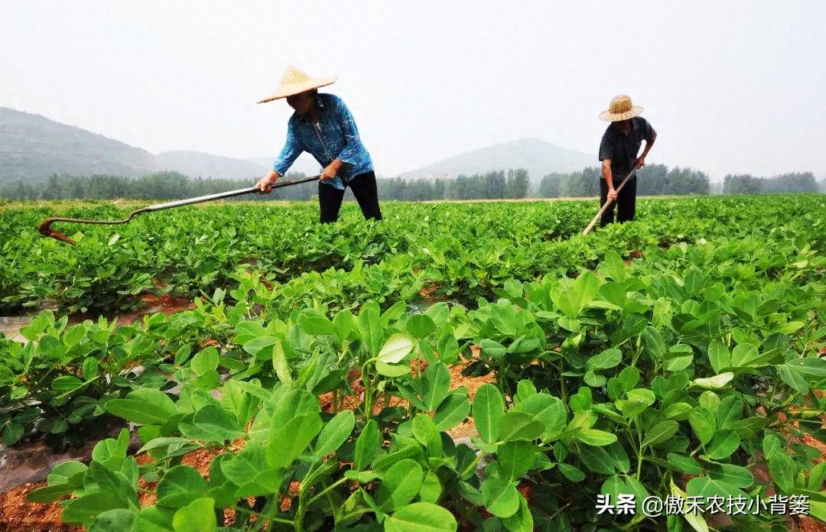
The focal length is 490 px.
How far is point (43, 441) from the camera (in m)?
1.167
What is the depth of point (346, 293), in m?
1.484
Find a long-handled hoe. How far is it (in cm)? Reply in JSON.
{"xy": [158, 207], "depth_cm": 228.0}
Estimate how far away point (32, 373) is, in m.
1.123
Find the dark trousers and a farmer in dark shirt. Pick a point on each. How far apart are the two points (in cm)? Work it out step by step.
Dark trousers: pixel (359, 191), depth ≈ 282.9 cm
Farmer in dark shirt: pixel (324, 145), depth ≈ 272.4 cm
Offset in the image plane ≈ 29.4 cm
Depth offset = 282.9 - 272.4 = 10.5 cm
Straight-line distance = sqrt(offset in the image plane^2 + depth offset^2) = sqrt(29.4^2 + 10.5^2) = 31.2 cm
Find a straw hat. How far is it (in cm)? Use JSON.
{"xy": [297, 83], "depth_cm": 260.7}
